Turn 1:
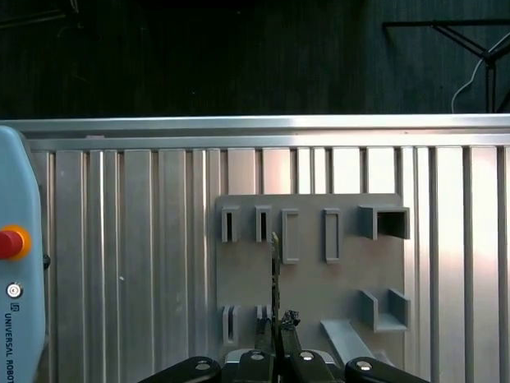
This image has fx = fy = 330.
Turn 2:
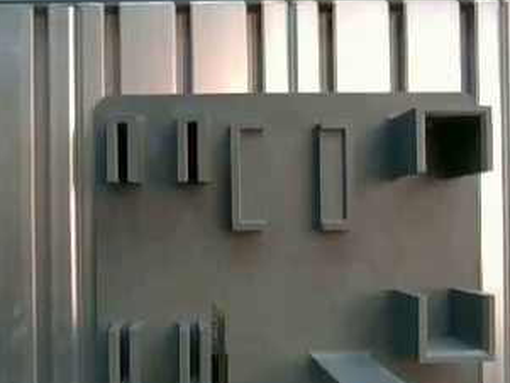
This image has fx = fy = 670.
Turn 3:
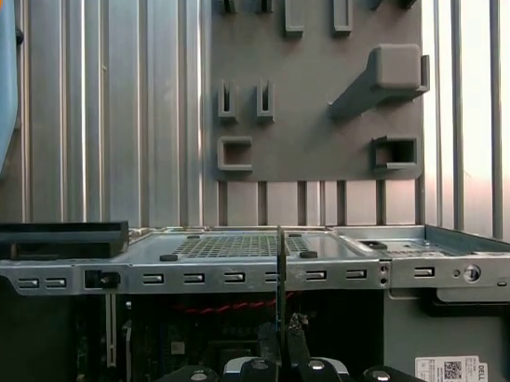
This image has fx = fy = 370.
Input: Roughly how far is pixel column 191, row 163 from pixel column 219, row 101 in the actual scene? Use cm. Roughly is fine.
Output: Just about 7 cm.
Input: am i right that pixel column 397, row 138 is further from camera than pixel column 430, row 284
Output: Yes
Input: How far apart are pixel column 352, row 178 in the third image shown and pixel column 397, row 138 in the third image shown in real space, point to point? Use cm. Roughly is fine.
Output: Close to 6 cm.
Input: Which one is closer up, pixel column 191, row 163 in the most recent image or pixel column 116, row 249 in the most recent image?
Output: pixel column 116, row 249 in the most recent image
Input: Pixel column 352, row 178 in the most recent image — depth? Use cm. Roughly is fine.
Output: I'd estimate 37 cm.
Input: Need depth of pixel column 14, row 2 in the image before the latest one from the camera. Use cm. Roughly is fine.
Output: It's 37 cm away.
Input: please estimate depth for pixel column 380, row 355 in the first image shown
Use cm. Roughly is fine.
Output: 35 cm from the camera.
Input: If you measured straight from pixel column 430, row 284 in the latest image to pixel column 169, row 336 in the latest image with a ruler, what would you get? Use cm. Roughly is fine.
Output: About 25 cm.
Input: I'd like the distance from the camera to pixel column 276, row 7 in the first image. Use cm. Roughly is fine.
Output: I'd say 119 cm.
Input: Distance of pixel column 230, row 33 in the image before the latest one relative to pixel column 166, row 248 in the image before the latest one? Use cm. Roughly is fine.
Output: Approximately 12 cm.
